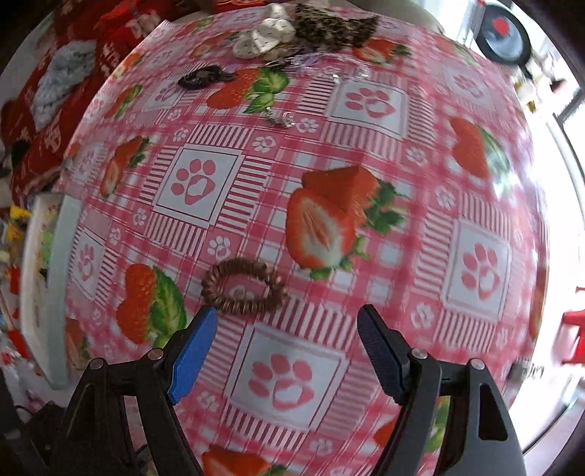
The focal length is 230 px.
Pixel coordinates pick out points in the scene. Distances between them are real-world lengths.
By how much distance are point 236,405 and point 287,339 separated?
0.071 meters

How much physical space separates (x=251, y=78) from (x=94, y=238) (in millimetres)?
257

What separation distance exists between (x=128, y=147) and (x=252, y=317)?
255mm

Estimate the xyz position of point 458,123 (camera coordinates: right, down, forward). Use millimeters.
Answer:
(176, -129, 151)

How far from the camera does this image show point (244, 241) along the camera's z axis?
0.532ft

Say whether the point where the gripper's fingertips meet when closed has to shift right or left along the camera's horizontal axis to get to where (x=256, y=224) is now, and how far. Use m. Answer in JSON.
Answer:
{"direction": "left", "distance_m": 0.023}

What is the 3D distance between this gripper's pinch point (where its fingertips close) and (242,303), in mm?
33

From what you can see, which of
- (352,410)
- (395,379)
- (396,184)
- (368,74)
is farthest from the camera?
(368,74)

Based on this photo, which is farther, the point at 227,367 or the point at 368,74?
the point at 368,74

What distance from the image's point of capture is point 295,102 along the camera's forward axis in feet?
0.589

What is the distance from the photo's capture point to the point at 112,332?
0.169m

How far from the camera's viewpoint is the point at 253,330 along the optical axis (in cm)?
15.0

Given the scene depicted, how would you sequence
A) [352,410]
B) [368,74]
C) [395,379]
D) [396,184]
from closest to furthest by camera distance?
1. [395,379]
2. [352,410]
3. [396,184]
4. [368,74]

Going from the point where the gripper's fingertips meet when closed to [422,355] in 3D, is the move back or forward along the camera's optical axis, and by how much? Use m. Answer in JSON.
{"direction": "back", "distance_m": 0.062}

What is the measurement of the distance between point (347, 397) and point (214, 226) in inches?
6.38

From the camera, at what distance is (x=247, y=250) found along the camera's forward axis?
0.160 m

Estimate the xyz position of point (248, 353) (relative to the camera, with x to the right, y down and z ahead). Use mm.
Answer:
(-27, 74, 147)

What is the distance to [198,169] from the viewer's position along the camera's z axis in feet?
0.593

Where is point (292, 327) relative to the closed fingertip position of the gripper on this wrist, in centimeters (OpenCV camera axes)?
(0.3, 1.5, 1.6)

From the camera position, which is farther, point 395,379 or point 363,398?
point 363,398

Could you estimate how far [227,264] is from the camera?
15.2 centimetres

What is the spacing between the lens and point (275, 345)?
145mm

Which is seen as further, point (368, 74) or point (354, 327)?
point (368, 74)

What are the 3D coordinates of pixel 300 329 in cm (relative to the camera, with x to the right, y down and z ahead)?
(0.9, 5.3, 14.4)

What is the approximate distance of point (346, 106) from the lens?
17.0cm

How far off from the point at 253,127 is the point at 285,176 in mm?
62

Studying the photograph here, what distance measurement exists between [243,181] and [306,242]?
7.1 centimetres
